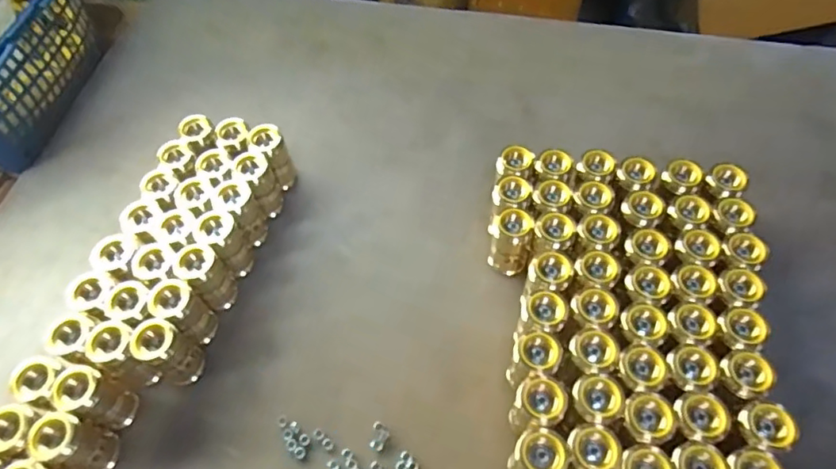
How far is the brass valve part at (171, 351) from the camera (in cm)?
41.1
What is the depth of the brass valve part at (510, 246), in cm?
44.8
